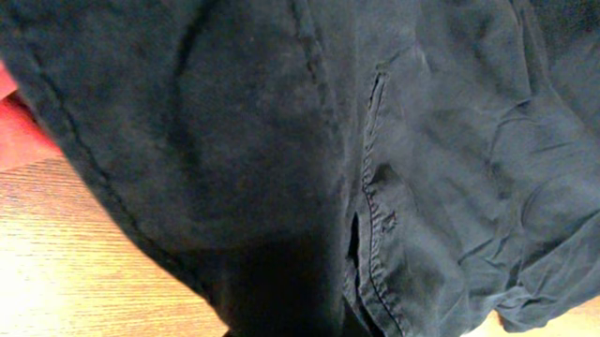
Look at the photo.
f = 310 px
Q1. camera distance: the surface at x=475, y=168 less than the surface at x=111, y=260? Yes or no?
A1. No

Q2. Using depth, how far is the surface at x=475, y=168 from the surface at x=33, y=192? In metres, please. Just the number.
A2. 0.286

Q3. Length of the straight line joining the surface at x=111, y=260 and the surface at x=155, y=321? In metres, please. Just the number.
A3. 0.048

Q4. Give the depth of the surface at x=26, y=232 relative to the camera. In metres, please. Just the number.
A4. 0.160

